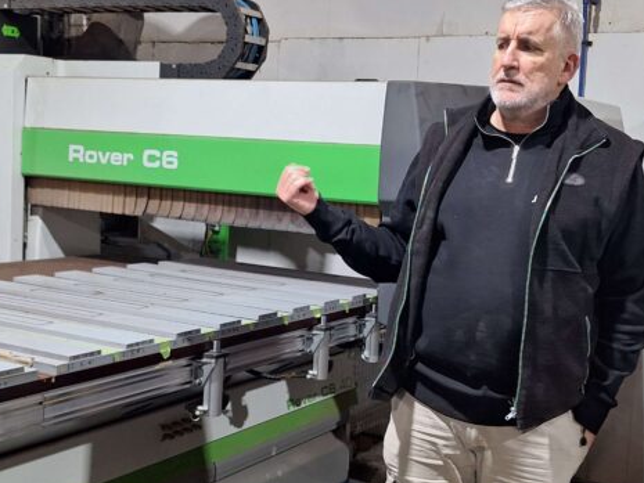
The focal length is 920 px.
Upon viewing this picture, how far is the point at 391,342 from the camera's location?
1.89m

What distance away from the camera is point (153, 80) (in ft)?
9.54

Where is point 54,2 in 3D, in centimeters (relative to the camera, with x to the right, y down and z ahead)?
(-95, -85, 328)

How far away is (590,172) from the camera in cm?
180

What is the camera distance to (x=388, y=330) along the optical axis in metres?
1.91

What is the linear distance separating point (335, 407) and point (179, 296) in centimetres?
72

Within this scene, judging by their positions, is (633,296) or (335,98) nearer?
(633,296)

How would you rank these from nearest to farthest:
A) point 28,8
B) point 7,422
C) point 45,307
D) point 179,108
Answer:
1. point 7,422
2. point 45,307
3. point 179,108
4. point 28,8

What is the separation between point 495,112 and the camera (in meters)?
1.93

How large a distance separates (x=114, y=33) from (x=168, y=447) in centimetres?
244

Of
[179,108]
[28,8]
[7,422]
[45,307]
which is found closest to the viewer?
[7,422]

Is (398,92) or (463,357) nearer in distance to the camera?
(463,357)

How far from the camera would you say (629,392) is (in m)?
3.76

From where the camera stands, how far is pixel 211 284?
272cm

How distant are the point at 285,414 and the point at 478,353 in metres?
1.00

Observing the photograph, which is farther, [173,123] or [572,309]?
[173,123]

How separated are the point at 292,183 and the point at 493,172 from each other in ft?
1.34

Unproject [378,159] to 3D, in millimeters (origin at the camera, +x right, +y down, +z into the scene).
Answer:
(158, -227, 2543)

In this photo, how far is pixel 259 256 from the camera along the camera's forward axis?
4078mm

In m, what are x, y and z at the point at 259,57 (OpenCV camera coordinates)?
(-0.21, -0.63, 3.15)

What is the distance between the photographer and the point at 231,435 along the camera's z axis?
247 centimetres

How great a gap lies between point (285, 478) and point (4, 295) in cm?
95

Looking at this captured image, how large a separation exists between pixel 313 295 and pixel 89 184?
3.16ft
